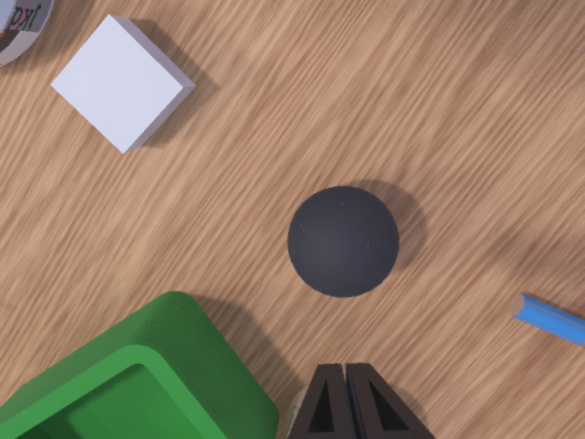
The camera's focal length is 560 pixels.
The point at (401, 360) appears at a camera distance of 25.0 cm.
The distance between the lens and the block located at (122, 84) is 20.7 cm.
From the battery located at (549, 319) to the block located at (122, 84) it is 19.2 cm.
